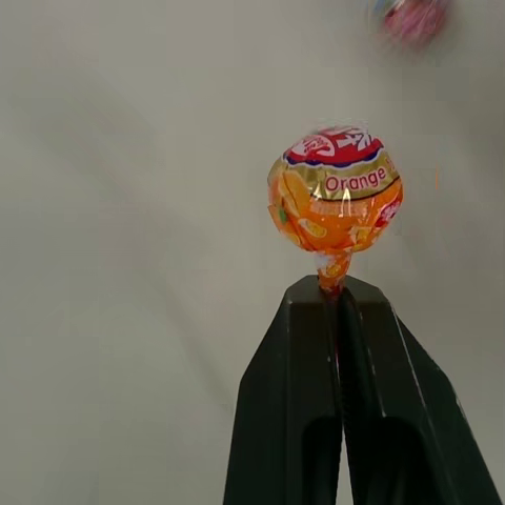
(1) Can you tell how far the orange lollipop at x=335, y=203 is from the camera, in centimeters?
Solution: Depth: 7.9 cm.
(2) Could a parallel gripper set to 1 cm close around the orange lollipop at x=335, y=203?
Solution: No.
